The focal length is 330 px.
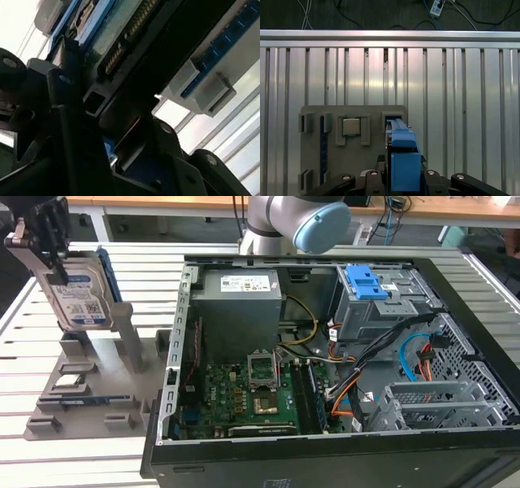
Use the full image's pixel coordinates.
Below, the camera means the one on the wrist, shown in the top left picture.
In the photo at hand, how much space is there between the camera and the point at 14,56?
10.8 cm

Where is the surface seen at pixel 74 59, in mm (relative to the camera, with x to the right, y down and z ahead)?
(-23, -16, 136)

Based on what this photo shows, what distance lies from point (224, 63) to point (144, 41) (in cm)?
25.1

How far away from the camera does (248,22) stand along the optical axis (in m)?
0.301

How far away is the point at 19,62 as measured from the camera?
107 millimetres

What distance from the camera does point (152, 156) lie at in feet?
0.373

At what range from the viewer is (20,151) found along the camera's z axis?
102 mm

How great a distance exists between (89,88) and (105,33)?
1.18 inches

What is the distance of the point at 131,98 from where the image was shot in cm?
11.8

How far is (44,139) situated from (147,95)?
0.041 meters

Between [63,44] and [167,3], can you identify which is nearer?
[167,3]

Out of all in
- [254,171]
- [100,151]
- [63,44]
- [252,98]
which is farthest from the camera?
[254,171]

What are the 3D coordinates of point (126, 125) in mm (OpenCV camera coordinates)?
(-1, 10, 124)

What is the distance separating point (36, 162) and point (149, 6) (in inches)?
2.38

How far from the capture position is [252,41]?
0.335 m

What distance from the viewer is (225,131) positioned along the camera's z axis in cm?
40.6

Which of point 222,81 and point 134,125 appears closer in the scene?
point 134,125
